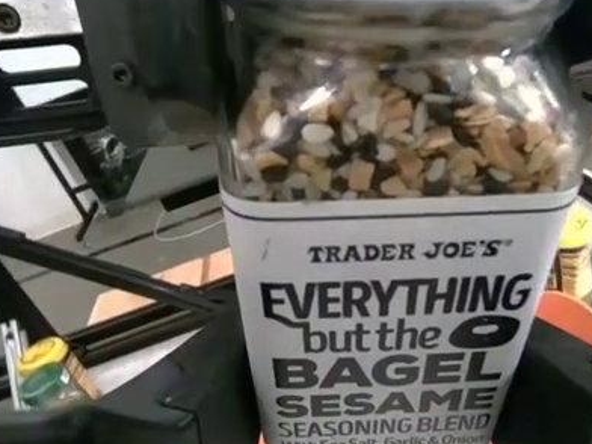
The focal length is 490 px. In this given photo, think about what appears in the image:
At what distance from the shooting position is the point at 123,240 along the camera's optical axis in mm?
3172

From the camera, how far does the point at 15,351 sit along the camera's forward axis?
64.2 cm

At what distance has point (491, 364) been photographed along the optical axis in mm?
73

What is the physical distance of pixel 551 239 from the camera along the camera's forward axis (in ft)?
0.198

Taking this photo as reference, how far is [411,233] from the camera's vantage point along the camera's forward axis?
6.0 cm

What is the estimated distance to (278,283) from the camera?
6.5 centimetres

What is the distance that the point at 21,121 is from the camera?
0.124 meters

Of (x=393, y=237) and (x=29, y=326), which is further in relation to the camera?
(x=29, y=326)

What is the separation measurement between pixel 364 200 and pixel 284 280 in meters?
0.016

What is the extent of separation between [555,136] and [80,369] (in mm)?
591

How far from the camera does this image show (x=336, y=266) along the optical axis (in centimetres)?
6.3

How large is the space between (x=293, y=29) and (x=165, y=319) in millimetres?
698

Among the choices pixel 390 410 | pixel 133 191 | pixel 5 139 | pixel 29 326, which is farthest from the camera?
pixel 133 191

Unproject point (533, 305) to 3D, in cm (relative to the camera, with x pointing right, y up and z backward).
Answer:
(3.4, -1.2, -6.6)

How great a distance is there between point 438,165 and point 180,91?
0.032 metres

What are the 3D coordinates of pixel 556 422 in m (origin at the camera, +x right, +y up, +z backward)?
(0.037, -0.028, -0.066)

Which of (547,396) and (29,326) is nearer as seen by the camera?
(547,396)

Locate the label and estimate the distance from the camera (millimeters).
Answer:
[393,354], 72 millimeters
